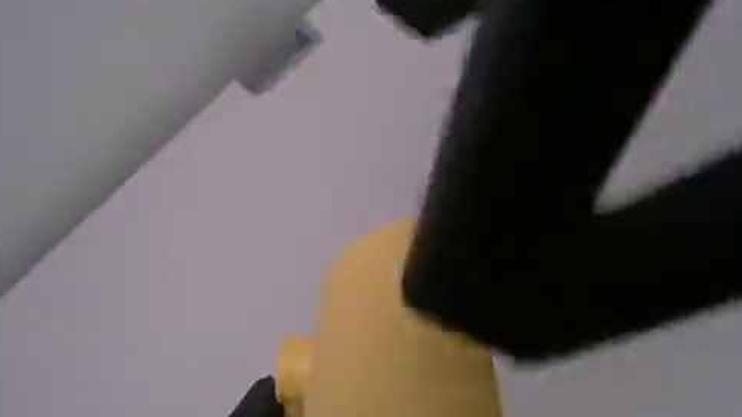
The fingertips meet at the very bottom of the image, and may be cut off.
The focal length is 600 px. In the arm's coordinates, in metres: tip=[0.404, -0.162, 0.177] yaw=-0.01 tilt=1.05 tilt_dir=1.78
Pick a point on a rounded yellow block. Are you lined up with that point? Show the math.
Rounded yellow block: at (404, 405)
Spot straight below the gripper: (360, 407)
Error right in the picture ~ 0.019 m
Error up in the picture ~ -0.009 m
Picture right, in the arm's axes = (cos(yaw), sin(yaw)) = (cos(-0.01), sin(-0.01)) = (1.000, -0.010)
Picture up, in the arm's axes = (-sin(yaw), cos(yaw)) = (0.010, 1.000)
Move = error right * picture right + error up * picture up = 0.019 * (1.000, -0.010) + (-0.009) * (0.010, 1.000) = (0.019, -0.009) m
New position = tip + move = (0.404, -0.162) + (0.019, -0.009) = (0.423, -0.171) m
Distance to move = sqrt(0.019**2 + (-0.009)**2) = 0.021 m
Lined up (within 0.02 m)? 0.021 >= 0.02, so no
